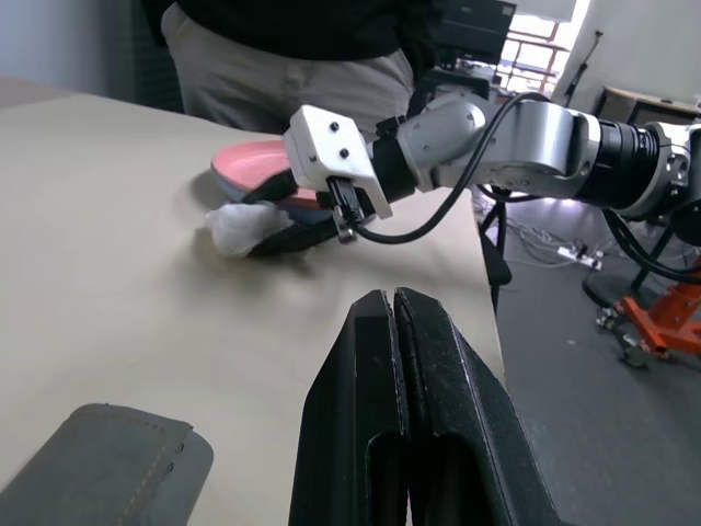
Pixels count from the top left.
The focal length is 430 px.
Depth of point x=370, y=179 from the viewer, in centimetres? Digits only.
28.4

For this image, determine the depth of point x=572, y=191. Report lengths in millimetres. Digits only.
297

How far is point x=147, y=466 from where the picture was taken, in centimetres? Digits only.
15.0

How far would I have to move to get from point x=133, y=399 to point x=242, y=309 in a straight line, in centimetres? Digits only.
9.0

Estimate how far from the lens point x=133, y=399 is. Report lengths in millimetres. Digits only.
205

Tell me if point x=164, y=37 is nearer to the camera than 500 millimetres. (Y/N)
N

